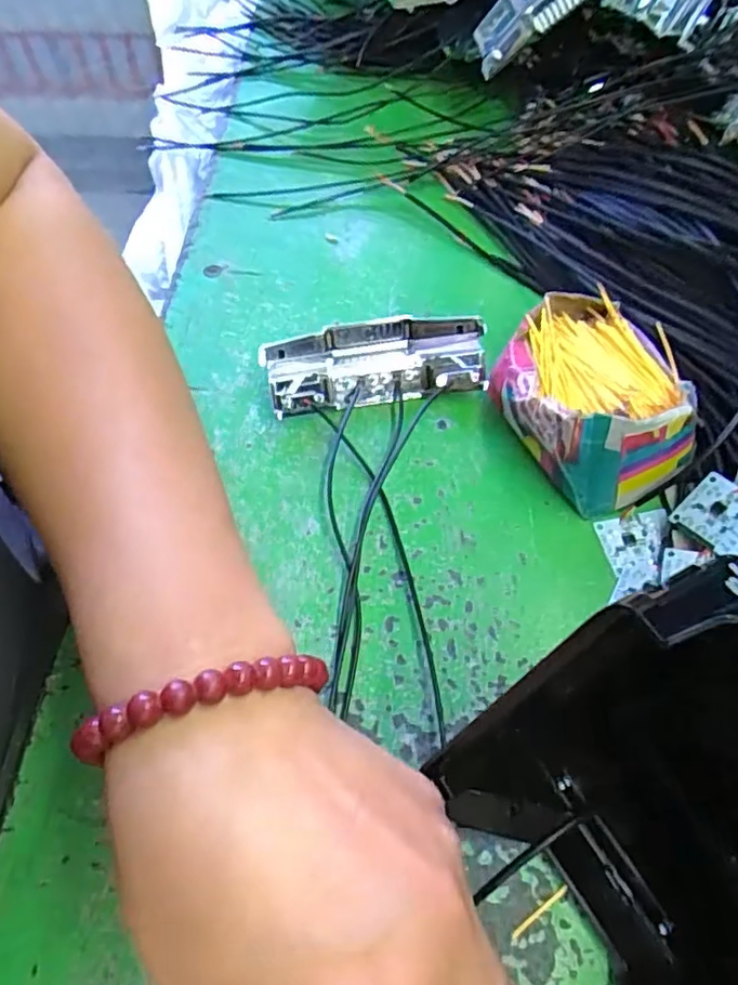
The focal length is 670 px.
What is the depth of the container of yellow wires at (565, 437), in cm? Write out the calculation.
Endpoints: (521, 320), (675, 475)
Physical size: about 9.2 cm
Apparent size = sqrt((675 - 521)^2 + (475 - 320)^2) = 218 px
Distance from the camera = focal length * physical size / apparent size = 670 * 9.2 / 218 = 28.3 cm
